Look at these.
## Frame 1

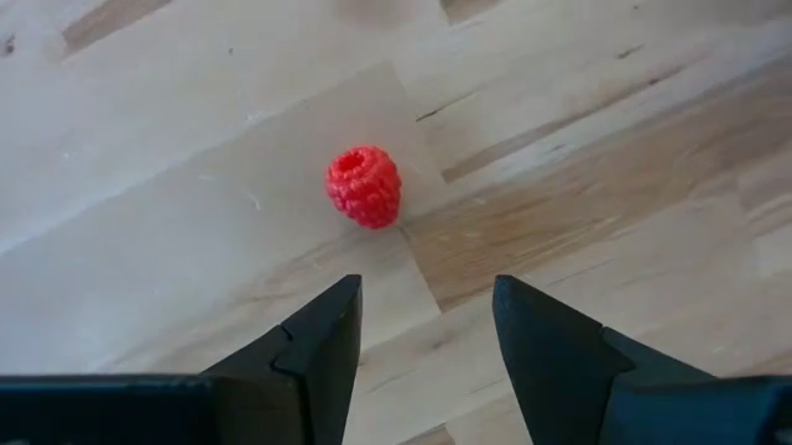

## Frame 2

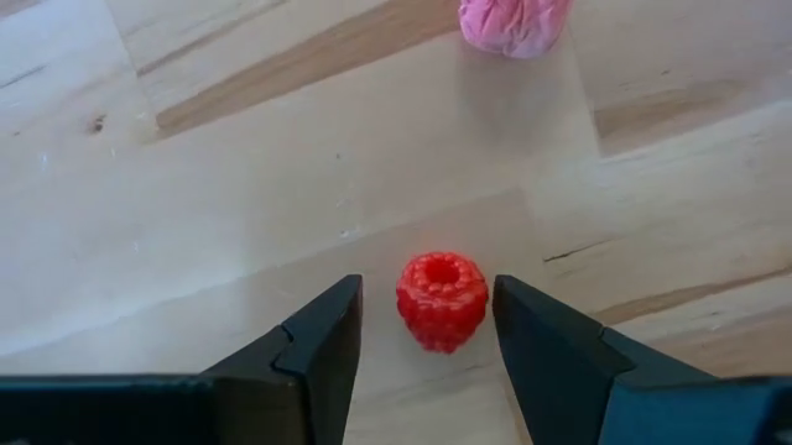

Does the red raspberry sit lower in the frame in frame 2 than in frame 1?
yes
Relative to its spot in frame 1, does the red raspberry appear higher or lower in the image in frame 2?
lower
